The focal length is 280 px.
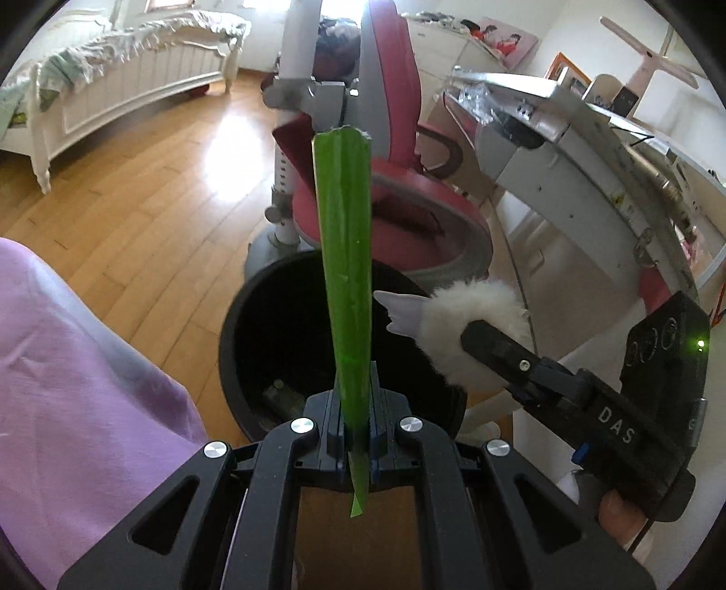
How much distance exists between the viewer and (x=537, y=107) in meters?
0.186

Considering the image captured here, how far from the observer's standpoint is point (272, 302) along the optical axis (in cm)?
33.0

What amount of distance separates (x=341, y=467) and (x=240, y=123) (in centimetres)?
198.4

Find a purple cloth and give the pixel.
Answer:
(80,390)

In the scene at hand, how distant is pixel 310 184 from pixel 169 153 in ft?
3.847

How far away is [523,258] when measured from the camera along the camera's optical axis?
957 millimetres

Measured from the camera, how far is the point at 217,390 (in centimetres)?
59.6

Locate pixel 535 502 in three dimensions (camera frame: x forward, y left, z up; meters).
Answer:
(0.048, -0.047, -0.052)

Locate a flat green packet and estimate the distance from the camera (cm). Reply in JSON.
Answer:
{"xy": [346, 273], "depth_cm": 6.2}

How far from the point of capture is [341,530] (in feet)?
1.601

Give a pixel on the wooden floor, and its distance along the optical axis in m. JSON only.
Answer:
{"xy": [137, 191], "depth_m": 0.832}

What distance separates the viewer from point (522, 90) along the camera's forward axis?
0.190 meters

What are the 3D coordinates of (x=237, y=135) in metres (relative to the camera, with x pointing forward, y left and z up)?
(1.340, 0.713, 0.998)

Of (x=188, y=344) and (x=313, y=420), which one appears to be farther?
(x=188, y=344)

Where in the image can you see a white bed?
[126,72]

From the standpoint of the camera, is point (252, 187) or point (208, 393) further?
point (252, 187)

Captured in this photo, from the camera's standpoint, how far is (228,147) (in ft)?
4.025

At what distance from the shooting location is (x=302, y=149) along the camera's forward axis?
0.422 meters

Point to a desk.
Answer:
(580, 149)

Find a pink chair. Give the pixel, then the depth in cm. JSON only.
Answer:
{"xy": [409, 182], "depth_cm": 32.2}

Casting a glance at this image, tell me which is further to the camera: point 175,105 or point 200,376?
point 175,105

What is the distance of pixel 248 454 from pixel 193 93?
263.9 centimetres

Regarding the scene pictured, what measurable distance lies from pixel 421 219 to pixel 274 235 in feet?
1.438
